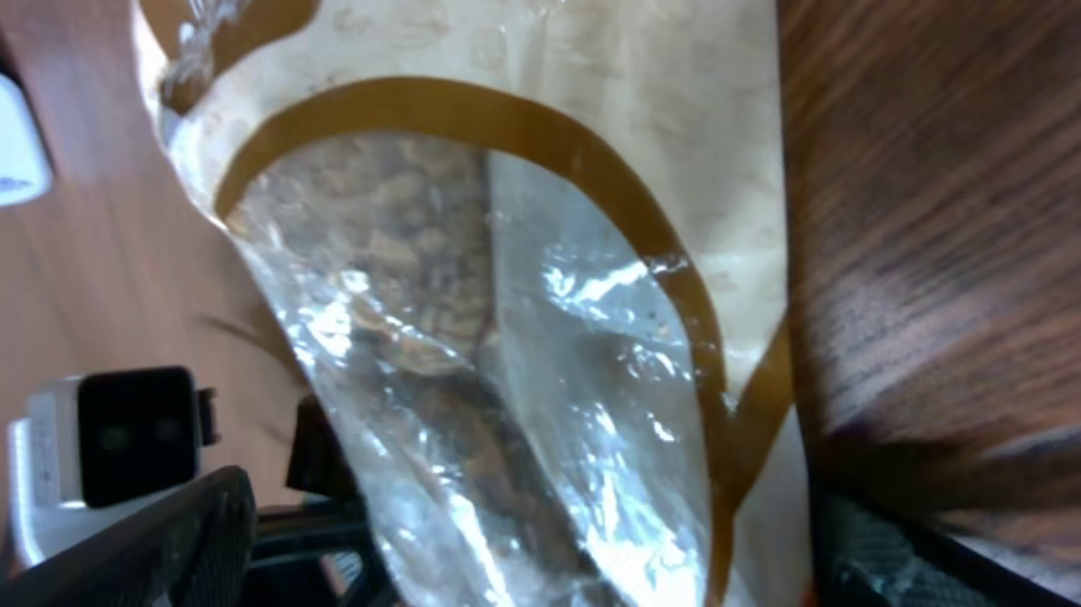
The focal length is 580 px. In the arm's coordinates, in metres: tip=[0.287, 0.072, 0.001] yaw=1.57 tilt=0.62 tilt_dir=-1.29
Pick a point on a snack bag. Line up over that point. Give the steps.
Snack bag: at (472, 135)
Where the gripper would land: (604, 405)
Offset right in the picture ≈ -0.015 m
Offset up in the picture ≈ 0.055 m
Picture right, in the arm's axes = (cos(yaw), sin(yaw)) = (cos(1.57), sin(1.57)) = (0.001, 1.000)
Picture up, in the arm's axes = (-sin(yaw), cos(yaw)) = (-1.000, 0.001)
Move = offset right × picture right + offset up × picture up = -0.015 × (0.001, 1.000) + 0.055 × (-1.000, 0.001) = (-0.055, -0.015) m
New position = tip + move = (0.287, 0.072) + (-0.055, -0.015) = (0.232, 0.057) m
Length of the move = √((-0.055)² + (-0.015)²) = 0.057 m
Lined up already (within 0.02 m)? 0.057 ≥ 0.02, so no
